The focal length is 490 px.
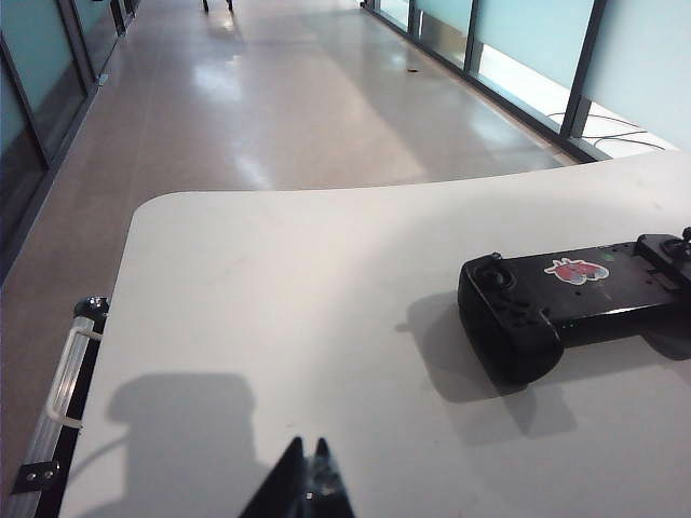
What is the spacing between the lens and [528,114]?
2639 mm

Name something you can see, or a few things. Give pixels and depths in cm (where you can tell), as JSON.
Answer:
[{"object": "metal-edged case", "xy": [66, 399]}, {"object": "remote control", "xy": [572, 309], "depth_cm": 36.9}]

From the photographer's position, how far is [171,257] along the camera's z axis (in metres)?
0.460

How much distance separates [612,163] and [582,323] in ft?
1.182

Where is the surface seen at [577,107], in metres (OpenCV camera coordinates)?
(1.031, -0.710, 2.286)

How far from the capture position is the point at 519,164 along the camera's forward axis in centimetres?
226.8

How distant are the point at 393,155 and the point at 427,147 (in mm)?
200

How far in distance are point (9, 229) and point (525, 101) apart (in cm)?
251.9

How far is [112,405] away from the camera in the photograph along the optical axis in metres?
0.328

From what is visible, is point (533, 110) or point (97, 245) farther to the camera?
point (533, 110)

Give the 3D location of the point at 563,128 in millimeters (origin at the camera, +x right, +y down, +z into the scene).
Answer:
(1015, -641, 2400)

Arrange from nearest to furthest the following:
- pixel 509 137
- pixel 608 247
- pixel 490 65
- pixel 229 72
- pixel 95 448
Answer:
pixel 95 448
pixel 608 247
pixel 509 137
pixel 490 65
pixel 229 72

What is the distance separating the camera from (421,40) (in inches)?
153.79

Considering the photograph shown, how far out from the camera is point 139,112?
9.045ft

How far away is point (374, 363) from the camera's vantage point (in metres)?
0.363

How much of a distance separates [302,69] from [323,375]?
3.404 meters

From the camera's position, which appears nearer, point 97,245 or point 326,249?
point 326,249

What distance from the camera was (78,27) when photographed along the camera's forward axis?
2.830 meters
